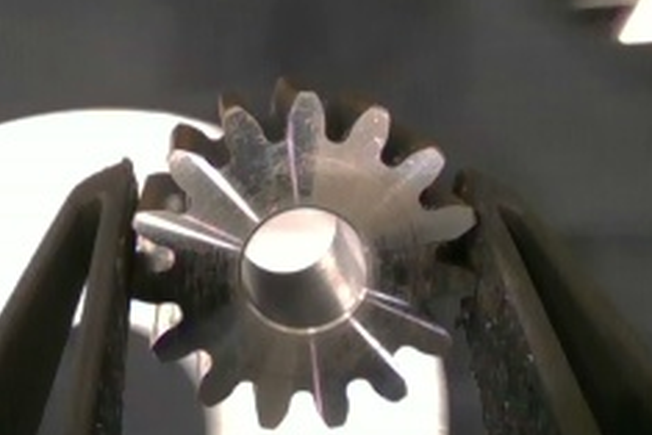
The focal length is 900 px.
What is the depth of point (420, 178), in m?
0.108
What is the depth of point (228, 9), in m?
0.187
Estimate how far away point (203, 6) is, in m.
0.187
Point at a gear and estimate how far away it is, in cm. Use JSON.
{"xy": [287, 225], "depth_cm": 10.9}
